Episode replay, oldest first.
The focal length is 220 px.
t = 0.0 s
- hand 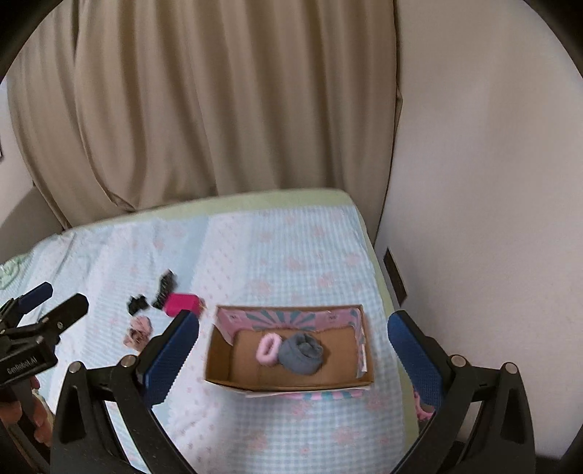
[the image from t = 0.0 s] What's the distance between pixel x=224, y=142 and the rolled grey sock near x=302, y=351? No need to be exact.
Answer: 0.78 m
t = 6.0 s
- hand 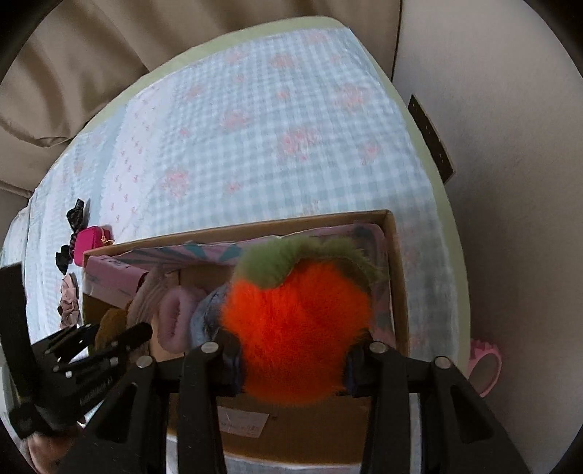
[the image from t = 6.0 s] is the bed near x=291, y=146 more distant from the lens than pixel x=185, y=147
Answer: No
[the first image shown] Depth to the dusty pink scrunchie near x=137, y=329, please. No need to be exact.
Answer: 0.49 m
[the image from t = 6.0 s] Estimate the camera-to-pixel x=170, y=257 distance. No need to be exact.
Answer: 0.19 m
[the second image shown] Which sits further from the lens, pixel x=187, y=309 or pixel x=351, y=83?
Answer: Pixel x=351, y=83
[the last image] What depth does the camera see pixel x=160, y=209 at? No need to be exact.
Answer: 0.27 m
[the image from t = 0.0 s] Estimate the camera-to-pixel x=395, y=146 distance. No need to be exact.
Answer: 0.71 m
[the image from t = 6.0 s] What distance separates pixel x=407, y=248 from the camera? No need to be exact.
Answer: 0.20 m
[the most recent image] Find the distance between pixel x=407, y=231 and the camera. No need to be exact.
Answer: 0.20 m
